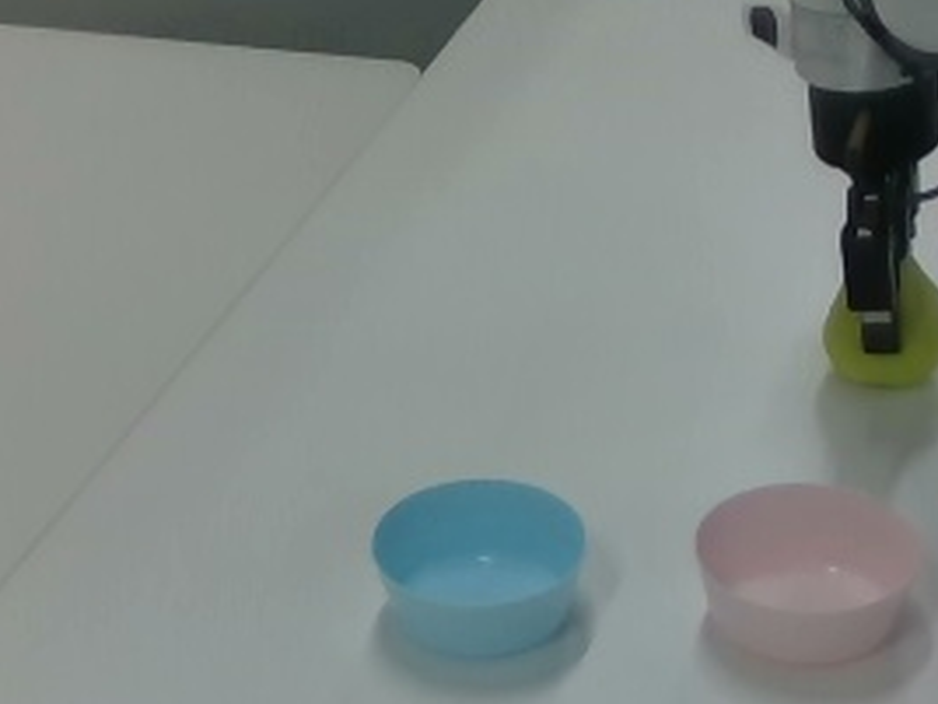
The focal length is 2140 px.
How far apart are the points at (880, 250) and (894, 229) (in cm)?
4.1
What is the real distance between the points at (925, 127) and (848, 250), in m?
0.080
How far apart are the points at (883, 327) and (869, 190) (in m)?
0.089
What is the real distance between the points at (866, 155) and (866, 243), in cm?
5.0
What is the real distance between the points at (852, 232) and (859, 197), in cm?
2.7
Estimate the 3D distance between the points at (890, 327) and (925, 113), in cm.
13.3
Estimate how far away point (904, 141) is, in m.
1.208
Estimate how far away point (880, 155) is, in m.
1.213
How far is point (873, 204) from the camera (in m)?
1.232
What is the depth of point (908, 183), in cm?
126.7
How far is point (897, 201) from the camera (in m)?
1.249
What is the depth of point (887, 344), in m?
1.279
